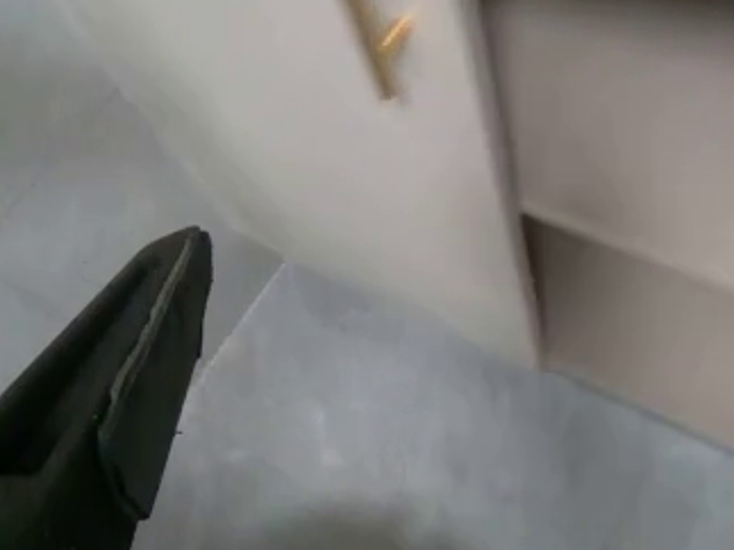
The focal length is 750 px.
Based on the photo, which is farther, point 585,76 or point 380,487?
point 380,487

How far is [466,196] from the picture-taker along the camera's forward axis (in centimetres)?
51.5

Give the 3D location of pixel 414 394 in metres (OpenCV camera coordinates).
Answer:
(0.061, 0.145, 0.916)

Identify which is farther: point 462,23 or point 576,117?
point 576,117

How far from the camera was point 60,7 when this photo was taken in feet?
2.140

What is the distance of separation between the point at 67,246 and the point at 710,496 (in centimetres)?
71.3

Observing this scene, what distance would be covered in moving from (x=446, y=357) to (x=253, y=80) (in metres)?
0.486

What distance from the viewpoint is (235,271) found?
0.978 m

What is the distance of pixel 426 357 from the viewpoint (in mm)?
932

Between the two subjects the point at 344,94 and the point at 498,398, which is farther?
the point at 498,398

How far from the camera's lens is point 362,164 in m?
0.568

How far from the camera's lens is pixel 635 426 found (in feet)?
2.689

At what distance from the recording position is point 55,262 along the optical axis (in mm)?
772

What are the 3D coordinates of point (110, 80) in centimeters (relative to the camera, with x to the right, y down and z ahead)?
(-23.9, -18.4, 72.9)

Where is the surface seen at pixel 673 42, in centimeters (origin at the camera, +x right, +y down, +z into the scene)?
(24.3, -18.5, 56.6)

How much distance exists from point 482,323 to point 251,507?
0.390 metres

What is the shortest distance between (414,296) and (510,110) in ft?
0.878

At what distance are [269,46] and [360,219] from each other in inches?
8.49

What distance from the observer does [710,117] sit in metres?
0.525

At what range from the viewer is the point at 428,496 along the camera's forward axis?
857mm

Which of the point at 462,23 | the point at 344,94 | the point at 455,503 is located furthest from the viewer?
the point at 455,503

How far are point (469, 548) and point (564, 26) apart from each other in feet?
1.821

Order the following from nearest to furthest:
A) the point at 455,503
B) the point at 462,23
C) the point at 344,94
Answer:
1. the point at 462,23
2. the point at 344,94
3. the point at 455,503
